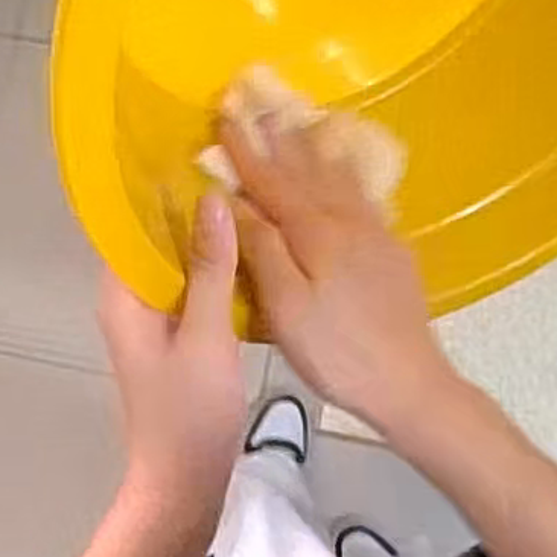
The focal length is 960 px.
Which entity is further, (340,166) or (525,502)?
(340,166)

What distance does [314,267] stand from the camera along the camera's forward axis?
414 millimetres

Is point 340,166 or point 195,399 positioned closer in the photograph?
point 195,399

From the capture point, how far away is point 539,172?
516 mm

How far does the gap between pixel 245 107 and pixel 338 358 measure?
0.507ft

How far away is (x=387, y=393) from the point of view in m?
0.41

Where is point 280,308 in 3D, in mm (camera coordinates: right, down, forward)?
(0, 13, 411)

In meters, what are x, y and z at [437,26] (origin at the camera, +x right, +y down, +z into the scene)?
(0.087, -0.140, 0.550)

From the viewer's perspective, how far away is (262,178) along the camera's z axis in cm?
47.2

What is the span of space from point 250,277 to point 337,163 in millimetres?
105

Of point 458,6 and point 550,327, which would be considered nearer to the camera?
point 458,6

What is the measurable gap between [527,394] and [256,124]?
0.959ft

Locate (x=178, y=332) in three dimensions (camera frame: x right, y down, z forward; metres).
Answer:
(-0.041, 0.022, 0.392)

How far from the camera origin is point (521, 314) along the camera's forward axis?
669mm

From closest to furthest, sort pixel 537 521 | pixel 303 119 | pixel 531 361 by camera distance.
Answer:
pixel 537 521, pixel 303 119, pixel 531 361

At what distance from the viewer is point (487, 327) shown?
66.6 cm

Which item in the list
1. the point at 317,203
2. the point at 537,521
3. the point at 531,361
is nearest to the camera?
the point at 537,521

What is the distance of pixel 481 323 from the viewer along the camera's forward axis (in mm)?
666

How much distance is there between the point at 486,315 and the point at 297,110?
0.738ft

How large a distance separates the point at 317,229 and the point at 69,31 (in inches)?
7.16

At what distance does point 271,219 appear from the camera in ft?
1.46

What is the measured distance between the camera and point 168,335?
392mm

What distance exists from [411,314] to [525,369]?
27.4 cm
